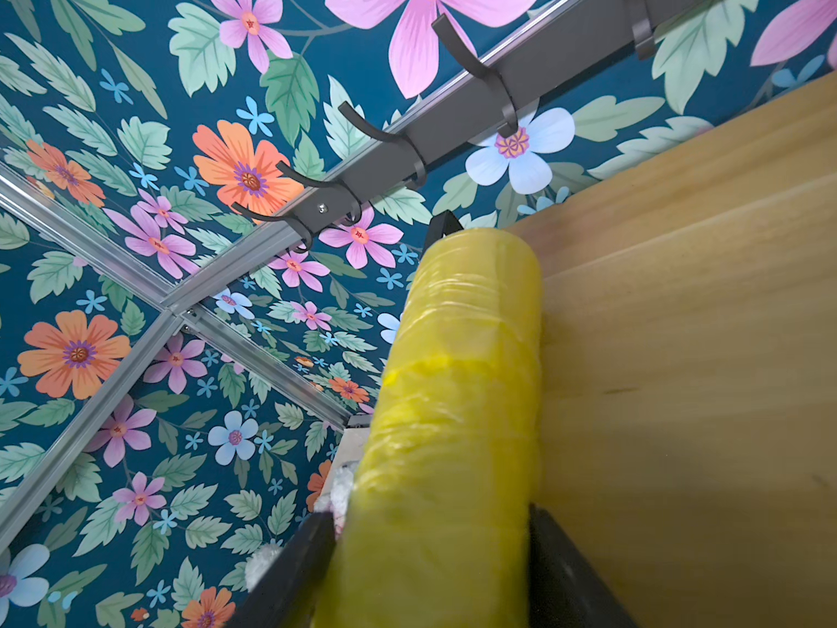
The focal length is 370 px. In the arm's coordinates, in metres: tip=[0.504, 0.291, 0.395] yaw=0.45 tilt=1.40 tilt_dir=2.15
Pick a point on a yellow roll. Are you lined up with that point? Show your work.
Yellow roll: at (427, 574)
Going straight down, the gripper lands at: (419, 531)
Gap right in the image: about 0.015 m
Gap up in the image: about -0.017 m
Image right, in the arm's axes = (cos(yaw), sin(yaw)) = (cos(0.45), sin(0.45)) = (0.900, 0.435)
Image up, in the arm's axes = (-sin(yaw), cos(yaw)) = (-0.435, 0.900)
Move = gap right * image right + gap up * image up = 0.015 * (0.900, 0.435) + (-0.017) * (-0.435, 0.900) = (0.021, -0.009) m
New position = tip + move = (0.504, 0.291) + (0.021, -0.009) = (0.525, 0.282) m
Distance to move = sqrt(0.021^2 + (-0.009)^2) = 0.023 m
Lined up (within 0.02 m)? 0.023 >= 0.02, so no
